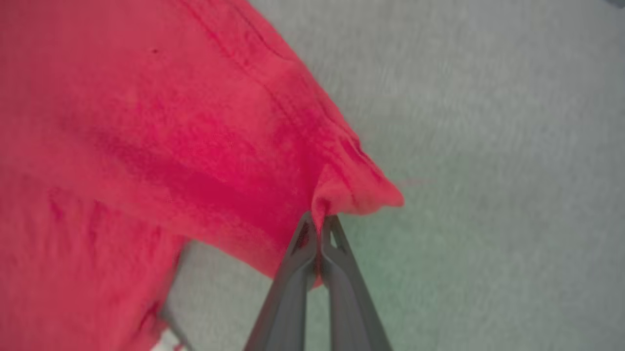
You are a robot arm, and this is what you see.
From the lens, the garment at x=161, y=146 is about 15.5 cm away.
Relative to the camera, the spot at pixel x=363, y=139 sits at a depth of 16.1 cm.
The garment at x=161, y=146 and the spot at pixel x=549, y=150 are 27.5 cm apart.
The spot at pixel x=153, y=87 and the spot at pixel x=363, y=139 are 14.3 cm apart.
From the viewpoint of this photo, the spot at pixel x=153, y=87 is 15.7 cm away.
